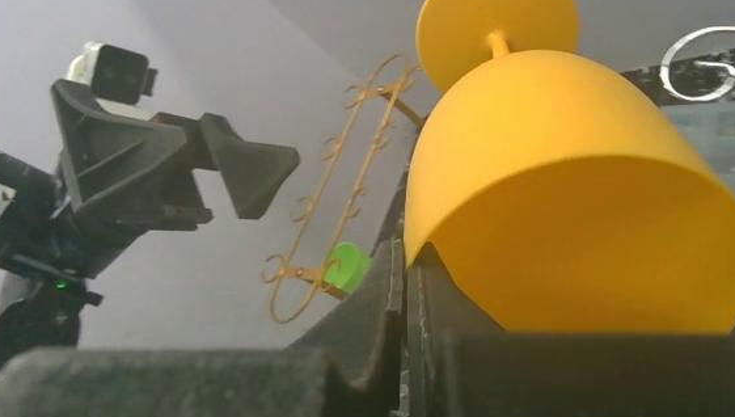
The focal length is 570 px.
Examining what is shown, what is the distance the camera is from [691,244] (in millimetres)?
120

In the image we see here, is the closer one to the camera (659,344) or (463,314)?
(659,344)

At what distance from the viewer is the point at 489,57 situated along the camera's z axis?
0.247 m

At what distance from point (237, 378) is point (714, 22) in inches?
33.73

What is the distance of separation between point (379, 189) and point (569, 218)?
1.056 meters

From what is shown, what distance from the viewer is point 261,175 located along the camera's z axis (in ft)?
1.420

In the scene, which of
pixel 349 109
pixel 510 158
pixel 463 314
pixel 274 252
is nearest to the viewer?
pixel 463 314

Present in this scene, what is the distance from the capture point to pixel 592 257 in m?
0.124

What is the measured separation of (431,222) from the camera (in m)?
0.119

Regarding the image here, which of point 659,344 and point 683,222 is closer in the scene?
point 659,344

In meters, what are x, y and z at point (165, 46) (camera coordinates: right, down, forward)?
(-0.323, -0.261, 0.930)

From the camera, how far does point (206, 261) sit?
3.167 ft

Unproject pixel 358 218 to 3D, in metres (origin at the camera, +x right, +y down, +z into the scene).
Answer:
(-0.016, 0.019, 1.146)

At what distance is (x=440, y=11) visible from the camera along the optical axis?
24.3 cm

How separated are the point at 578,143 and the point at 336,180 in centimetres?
102.0

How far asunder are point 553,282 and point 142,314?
0.875 m

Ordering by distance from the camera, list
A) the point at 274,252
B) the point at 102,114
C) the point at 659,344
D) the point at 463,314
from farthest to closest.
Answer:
the point at 274,252 → the point at 102,114 → the point at 463,314 → the point at 659,344

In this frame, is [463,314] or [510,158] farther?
[510,158]

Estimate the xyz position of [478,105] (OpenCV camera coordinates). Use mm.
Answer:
(28, -26, 140)

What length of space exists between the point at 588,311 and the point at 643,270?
0.056 ft

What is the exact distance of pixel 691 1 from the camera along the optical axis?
0.690 m

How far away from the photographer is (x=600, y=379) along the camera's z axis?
32 millimetres
